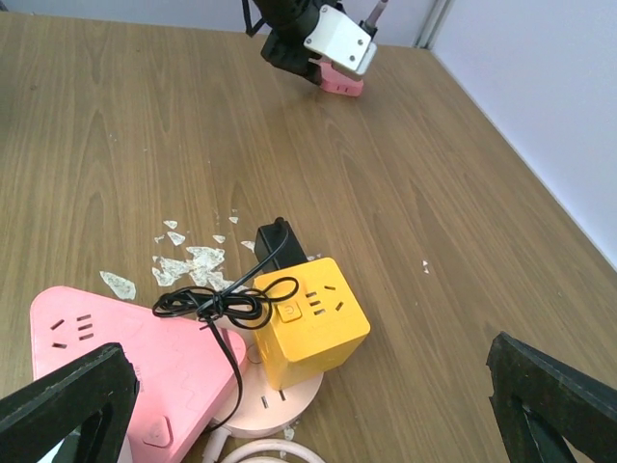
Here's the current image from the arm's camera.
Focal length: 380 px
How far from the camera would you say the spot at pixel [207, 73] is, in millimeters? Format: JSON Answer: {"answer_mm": 512}
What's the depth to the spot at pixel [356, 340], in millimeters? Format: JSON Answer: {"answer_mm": 235}
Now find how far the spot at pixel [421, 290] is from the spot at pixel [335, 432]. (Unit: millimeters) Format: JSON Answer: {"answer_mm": 161}
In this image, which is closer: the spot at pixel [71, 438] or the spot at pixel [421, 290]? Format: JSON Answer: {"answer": "spot at pixel [71, 438]"}
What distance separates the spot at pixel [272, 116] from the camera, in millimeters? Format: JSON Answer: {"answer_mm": 486}
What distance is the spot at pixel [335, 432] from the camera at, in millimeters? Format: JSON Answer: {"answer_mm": 276}
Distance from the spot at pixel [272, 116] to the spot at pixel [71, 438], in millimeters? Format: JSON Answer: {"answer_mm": 450}
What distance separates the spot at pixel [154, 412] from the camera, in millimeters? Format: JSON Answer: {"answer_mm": 206}
